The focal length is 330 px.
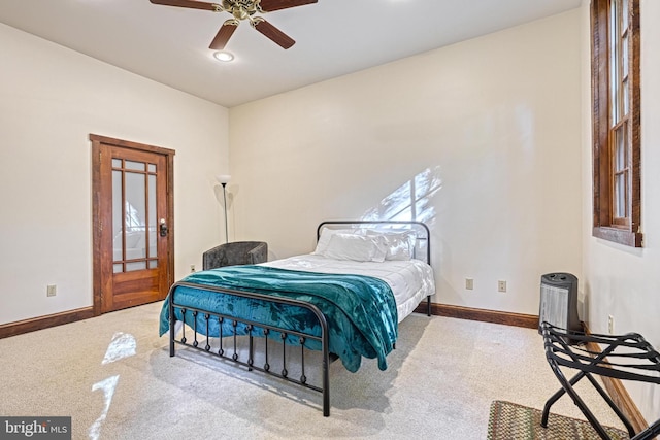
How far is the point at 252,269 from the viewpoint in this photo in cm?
281

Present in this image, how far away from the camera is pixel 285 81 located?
4.44 meters

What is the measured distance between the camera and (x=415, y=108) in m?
3.78

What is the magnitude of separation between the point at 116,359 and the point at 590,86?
170 inches

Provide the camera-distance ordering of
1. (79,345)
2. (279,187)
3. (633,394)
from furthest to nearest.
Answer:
1. (279,187)
2. (79,345)
3. (633,394)

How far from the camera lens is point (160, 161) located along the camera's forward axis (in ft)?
14.7

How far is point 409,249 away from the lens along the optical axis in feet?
11.6

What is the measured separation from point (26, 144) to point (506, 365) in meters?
4.75

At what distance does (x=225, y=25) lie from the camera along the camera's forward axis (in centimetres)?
256

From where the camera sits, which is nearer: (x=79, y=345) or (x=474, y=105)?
(x=79, y=345)

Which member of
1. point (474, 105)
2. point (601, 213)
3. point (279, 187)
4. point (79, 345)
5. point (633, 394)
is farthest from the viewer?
point (279, 187)

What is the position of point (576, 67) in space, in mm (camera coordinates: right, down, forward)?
(2267, -1401, 2998)

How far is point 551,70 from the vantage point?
310 cm

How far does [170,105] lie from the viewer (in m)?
4.57

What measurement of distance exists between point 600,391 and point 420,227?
2.34 metres

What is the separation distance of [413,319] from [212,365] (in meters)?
2.06

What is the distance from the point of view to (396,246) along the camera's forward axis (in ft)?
11.5

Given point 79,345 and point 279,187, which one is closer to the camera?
point 79,345

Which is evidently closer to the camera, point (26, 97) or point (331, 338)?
point (331, 338)

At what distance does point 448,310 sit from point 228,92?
416cm

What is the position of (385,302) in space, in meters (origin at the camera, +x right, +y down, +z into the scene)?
(0.37, 0.56, 2.20)

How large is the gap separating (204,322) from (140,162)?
9.19 feet

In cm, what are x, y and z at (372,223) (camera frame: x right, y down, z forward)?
(52, 4, 400)
